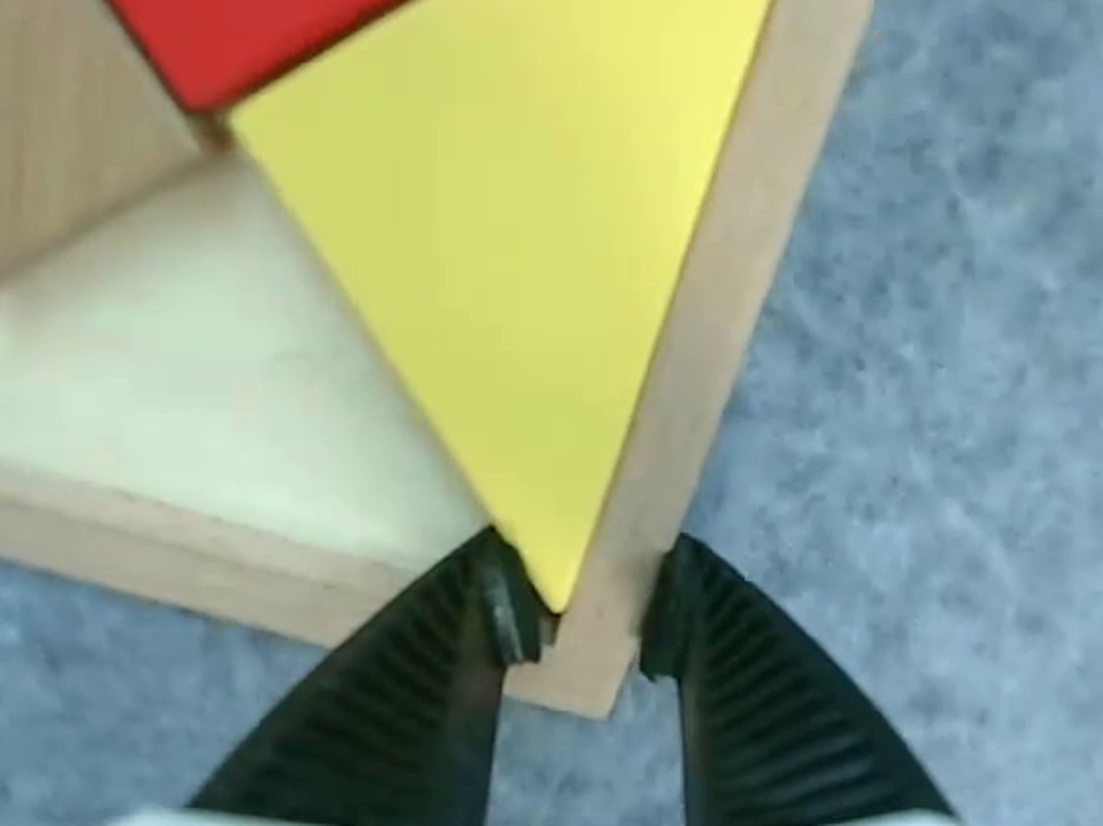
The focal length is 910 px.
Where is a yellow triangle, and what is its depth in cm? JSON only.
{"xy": [490, 162], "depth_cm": 9.9}
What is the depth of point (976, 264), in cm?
10.7
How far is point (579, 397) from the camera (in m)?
0.11
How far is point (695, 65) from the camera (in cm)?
9.8
